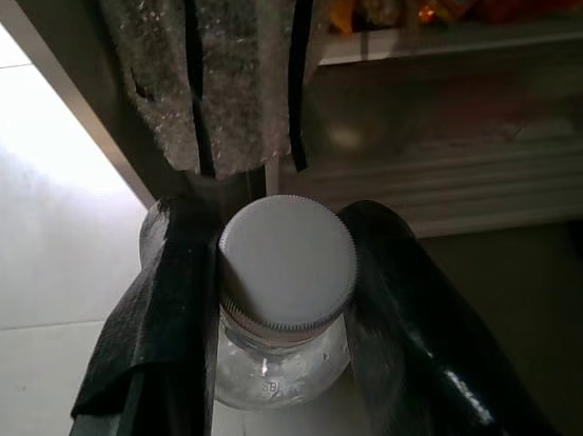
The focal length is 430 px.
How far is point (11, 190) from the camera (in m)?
0.862
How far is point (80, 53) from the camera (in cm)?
33.7
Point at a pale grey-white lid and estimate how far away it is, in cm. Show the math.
Location: (286, 248)
Opposite edges: (284, 195), (292, 329)
Size in the image = sqrt((292 - 284)^2 + (329 - 195)^2) = 134 px
Real size ≈ 2.6 cm
Depth = focal length * real size / size in the image = 430 * 2.6 / 134 = 8.3 cm
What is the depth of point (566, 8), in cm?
43.3
